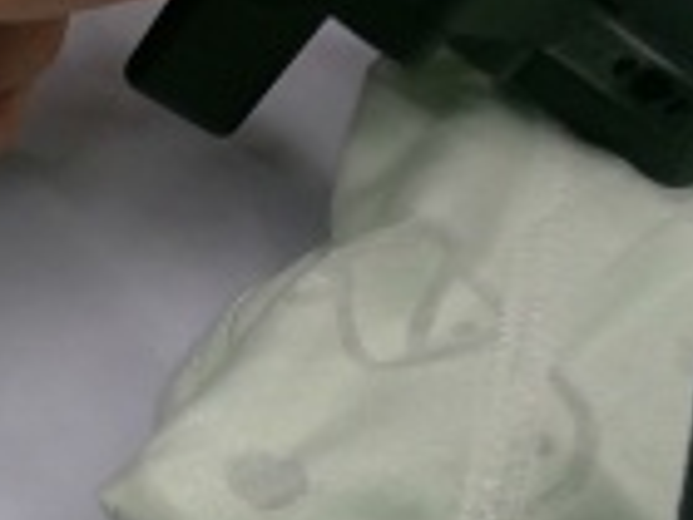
Question: Please give distance of the spot at pixel (x=319, y=151) from the spot at pixel (x=665, y=42). Measure in cm. Number only.
Answer: 5.7

Question: Going by depth from the camera, is the spot at pixel (x=165, y=304) the nearer one relative to the spot at pixel (x=398, y=329)? Write 1 for yes and 0 for no.
Answer: 0

Question: distance camera the spot at pixel (x=319, y=383)
Measure in cm. Number only.
Answer: 13.2

Question: How far is the spot at pixel (x=631, y=463) from me, looking through this camera? Measure in cm. Number only.
Answer: 12.0

Question: Are the camera and the spot at pixel (x=42, y=354) more than 30 cm apart? Write 1 for yes and 0 for no.
Answer: 0

Question: If I'm looking through this camera, how far away is the spot at pixel (x=665, y=42)? Measure in cm. Number only.
Answer: 15.0

Question: Estimate the distance from the camera to the spot at pixel (x=319, y=151). Measure in cm. Number only.
Answer: 18.2

Question: From the spot at pixel (x=165, y=304), how far is the spot at pixel (x=631, y=463)? Measure in cm. Number only.
Answer: 7.2

